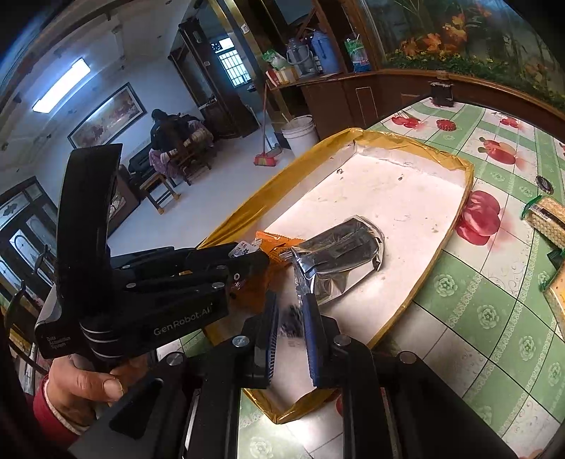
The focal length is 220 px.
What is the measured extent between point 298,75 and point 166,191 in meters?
2.541

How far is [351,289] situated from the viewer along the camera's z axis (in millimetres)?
173

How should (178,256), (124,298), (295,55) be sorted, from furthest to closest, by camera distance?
(295,55) > (178,256) > (124,298)

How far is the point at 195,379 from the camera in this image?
2.58 inches

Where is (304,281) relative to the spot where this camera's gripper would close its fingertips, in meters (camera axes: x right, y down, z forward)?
(0.011, -0.007, 0.035)

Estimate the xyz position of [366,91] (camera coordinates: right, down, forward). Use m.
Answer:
(0.494, -0.960, 1.071)

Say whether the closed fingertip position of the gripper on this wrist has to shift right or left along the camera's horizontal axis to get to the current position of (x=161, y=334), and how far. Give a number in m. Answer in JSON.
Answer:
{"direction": "left", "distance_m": 0.061}

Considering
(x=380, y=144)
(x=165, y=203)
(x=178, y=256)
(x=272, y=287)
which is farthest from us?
(x=165, y=203)

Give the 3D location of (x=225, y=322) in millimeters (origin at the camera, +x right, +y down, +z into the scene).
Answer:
(-59, 74, 188)

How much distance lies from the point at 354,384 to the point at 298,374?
0.344 feet

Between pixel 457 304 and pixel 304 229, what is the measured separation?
173 millimetres

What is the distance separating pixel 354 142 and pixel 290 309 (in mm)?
243

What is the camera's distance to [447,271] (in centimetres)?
14.7

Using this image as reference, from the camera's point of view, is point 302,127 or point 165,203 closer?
point 302,127

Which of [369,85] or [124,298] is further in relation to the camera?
[369,85]

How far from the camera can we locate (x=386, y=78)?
0.927 meters

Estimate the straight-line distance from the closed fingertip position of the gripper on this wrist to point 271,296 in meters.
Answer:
0.020

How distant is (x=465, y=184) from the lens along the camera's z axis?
17.3cm

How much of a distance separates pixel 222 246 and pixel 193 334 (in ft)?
0.342

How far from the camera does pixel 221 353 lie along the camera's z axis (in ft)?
0.241

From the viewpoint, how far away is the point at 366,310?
6.12 inches

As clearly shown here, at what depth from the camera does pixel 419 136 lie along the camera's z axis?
288 mm

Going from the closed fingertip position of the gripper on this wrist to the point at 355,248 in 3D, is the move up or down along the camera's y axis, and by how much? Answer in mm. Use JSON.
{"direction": "up", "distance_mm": 33}

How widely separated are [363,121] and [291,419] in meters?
1.561

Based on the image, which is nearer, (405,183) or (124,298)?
(124,298)

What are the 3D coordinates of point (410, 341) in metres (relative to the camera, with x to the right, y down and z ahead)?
(0.088, 0.071, 0.128)

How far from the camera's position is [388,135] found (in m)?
0.236
